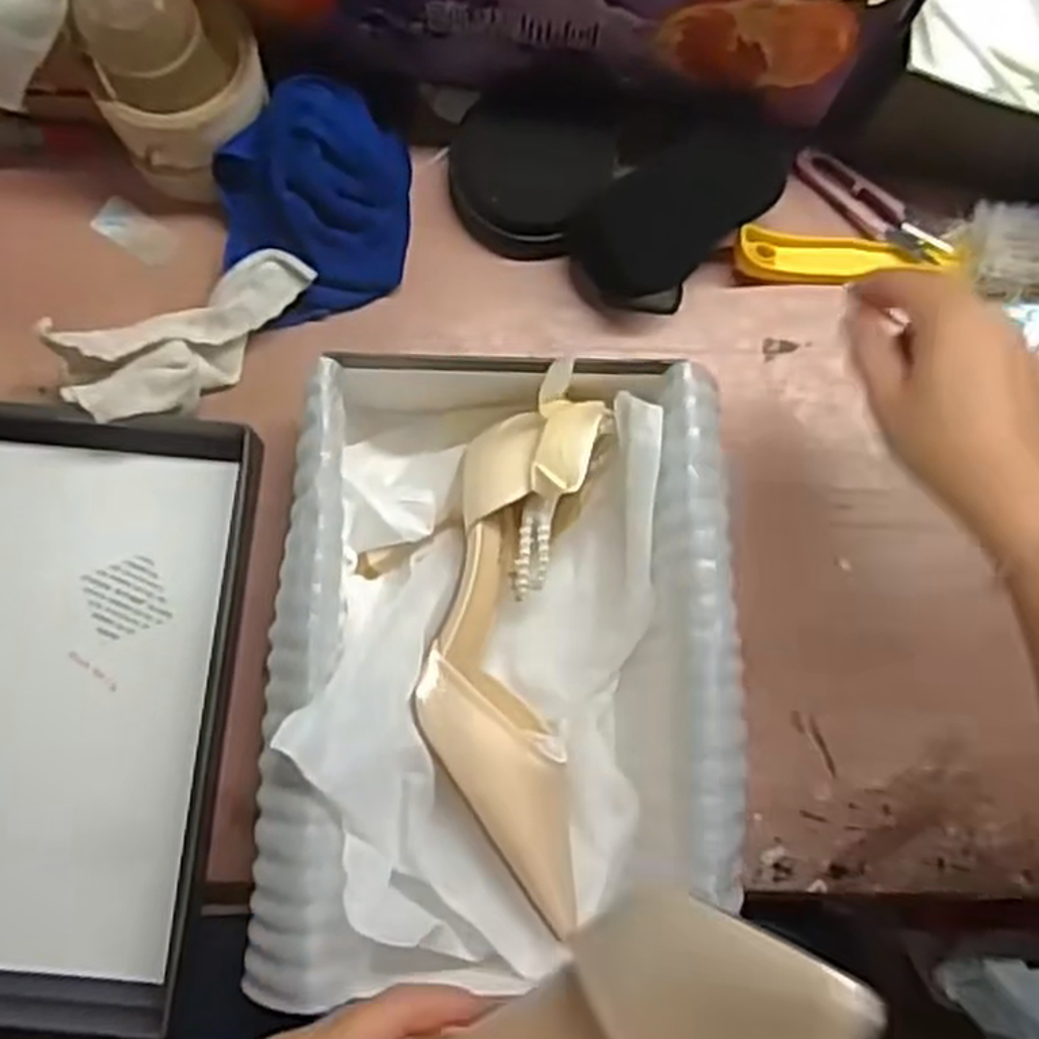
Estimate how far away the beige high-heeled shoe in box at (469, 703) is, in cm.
50.2
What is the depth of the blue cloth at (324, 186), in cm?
55.7
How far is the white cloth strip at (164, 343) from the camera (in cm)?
55.1
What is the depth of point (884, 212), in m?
0.593
